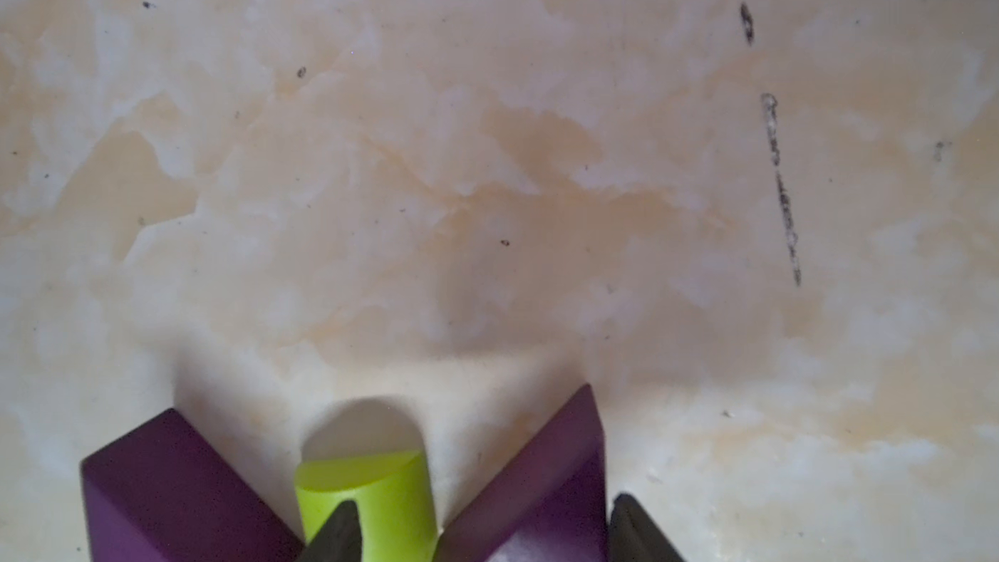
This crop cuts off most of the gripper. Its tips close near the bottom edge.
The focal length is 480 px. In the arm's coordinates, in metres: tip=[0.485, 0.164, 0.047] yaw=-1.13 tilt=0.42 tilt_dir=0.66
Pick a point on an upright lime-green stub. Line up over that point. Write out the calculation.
Upright lime-green stub: pixel (375, 509)
Where the gripper would land: (486, 478)
Error right in the picture ≈ -0.027 m
Error up in the picture ≈ -0.006 m
Picture right, in the arm's axes = (cos(yaw), sin(yaw)) = (cos(-1.13), sin(-1.13)) = (0.427, -0.904)
Picture up, in the arm's axes = (-sin(yaw), cos(yaw)) = (0.904, 0.427)
Move = error right × picture right + error up × picture up = -0.027 × (0.427, -0.904) + (-0.006) × (0.904, 0.427) = (-0.017, 0.022) m
Target = tip + move = (0.485, 0.164) + (-0.017, 0.022) = (0.468, 0.186) m
Length of the move = √((-0.017)² + 0.022²) = 0.028 m
Lined up already (within 0.02 m)? 0.028 ≥ 0.02, so no
